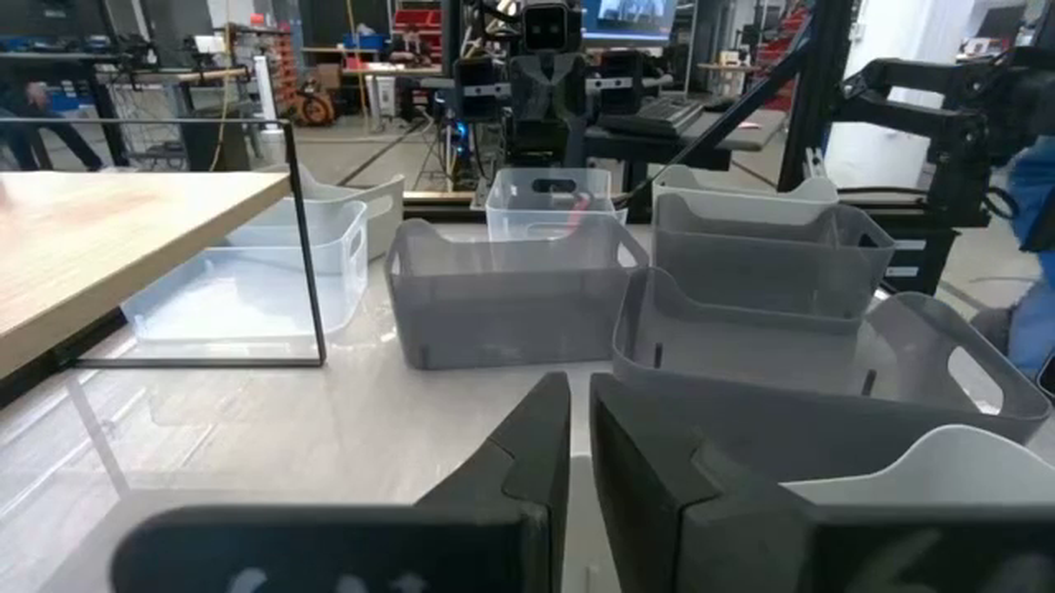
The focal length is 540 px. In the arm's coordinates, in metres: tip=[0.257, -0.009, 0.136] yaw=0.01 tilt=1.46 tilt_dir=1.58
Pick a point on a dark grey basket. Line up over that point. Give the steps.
Dark grey basket: at (503, 303)
Where the gripper would land: below the image
Gap right in the image ~ -0.032 m
Gap up in the image ~ 0.300 m
Image right, in the arm's axes = (cos(yaw), sin(yaw)) = (cos(0.01), sin(0.01)) = (1.000, 0.010)
Image up, in the arm's axes = (-sin(yaw), cos(yaw)) = (-0.010, 1.000)
Move = gap right * image right + gap up * image up = -0.032 * (1.000, 0.010) + 0.300 * (-0.010, 1.000) = (-0.035, 0.300) m
Goal = tip + move = (0.257, -0.009) + (-0.035, 0.300) = (0.222, 0.291) m
Length of the move = sqrt((-0.035)**2 + 0.300**2) = 0.302 m
Lined up before moving (within 0.02 m)? 0.302 >= 0.02, so no
